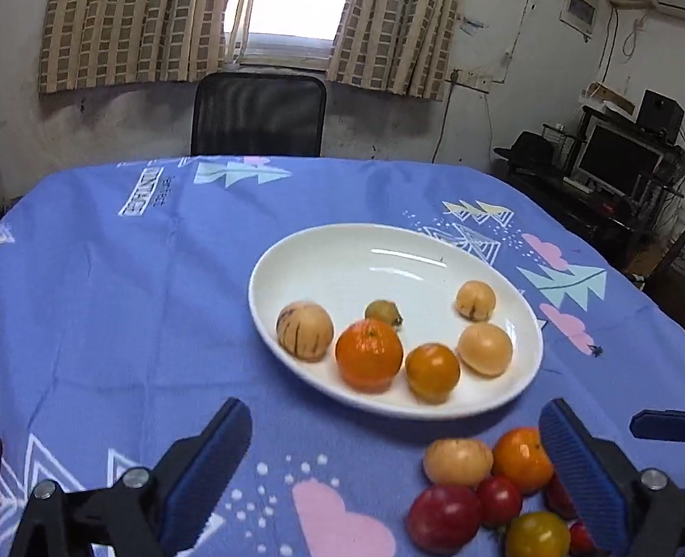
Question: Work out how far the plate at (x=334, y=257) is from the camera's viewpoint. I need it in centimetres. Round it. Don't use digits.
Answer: thirty-eight centimetres

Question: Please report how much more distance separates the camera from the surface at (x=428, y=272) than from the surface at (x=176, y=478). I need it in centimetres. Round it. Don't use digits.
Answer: thirty-two centimetres

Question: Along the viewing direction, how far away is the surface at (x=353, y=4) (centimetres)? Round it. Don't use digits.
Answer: one hundred three centimetres

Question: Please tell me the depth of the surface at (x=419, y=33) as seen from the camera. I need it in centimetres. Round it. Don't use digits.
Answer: one hundred nine centimetres

